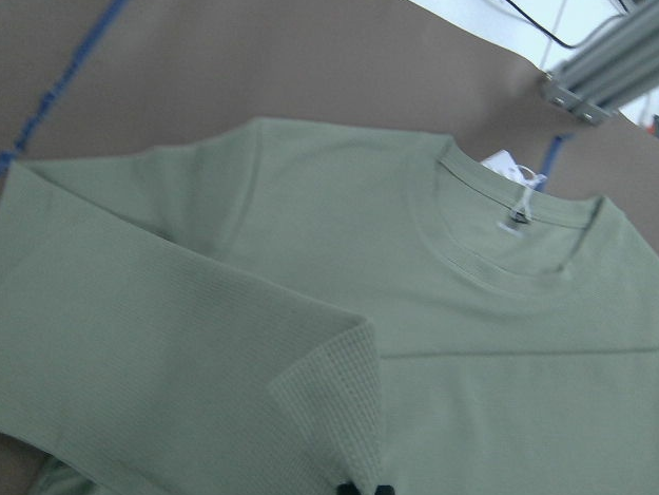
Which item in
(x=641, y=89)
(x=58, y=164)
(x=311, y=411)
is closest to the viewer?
(x=311, y=411)

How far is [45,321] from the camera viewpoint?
0.31m

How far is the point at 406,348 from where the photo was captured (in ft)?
1.27

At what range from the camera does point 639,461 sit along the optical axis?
414 mm

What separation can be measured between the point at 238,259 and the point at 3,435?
19.0 centimetres

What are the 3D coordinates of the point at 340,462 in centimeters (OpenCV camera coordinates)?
(0.4, 7.5, 17.1)

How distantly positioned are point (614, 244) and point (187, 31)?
0.42m

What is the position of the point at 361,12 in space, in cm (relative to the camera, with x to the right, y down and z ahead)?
(2.8, -21.1, 44.1)

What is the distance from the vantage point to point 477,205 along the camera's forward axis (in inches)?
16.91

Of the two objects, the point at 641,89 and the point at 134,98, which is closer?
the point at 134,98

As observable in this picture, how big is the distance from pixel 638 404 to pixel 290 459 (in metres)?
0.37

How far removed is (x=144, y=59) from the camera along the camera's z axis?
38.8 cm

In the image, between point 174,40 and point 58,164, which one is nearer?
point 58,164

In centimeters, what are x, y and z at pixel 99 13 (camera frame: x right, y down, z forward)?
(-18.1, -18.5, 38.7)

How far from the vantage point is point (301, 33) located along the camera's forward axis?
0.42 meters

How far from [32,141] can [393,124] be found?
0.28m

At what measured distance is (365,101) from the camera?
42.5 cm

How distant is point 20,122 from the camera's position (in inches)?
14.06

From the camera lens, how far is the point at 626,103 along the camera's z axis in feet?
1.43

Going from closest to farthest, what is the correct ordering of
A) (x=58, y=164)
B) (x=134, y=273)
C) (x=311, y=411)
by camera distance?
(x=311, y=411) → (x=134, y=273) → (x=58, y=164)

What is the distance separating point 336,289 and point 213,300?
0.467ft

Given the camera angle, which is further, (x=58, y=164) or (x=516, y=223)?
(x=516, y=223)

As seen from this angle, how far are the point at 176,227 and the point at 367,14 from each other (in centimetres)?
25.6
